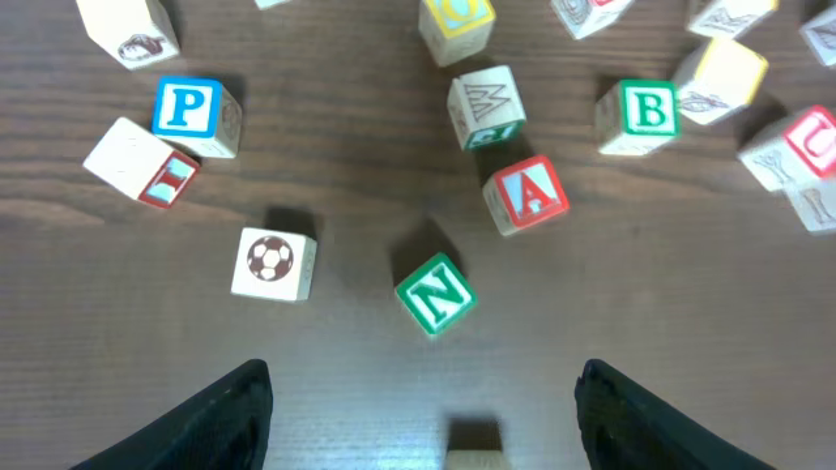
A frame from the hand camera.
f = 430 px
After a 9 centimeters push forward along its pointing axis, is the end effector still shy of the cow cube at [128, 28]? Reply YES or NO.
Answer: YES
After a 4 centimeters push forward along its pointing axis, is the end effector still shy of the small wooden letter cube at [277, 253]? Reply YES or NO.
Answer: YES
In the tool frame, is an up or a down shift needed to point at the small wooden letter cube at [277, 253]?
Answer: Move down.
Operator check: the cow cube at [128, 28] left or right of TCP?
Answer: Left, judging by the image.
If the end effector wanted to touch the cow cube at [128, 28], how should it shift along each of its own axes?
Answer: The gripper should go 14.4 centimeters to the left, 7.3 centimeters up and 16.0 centimeters forward.
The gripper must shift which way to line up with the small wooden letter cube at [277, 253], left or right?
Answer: I'm going with left.
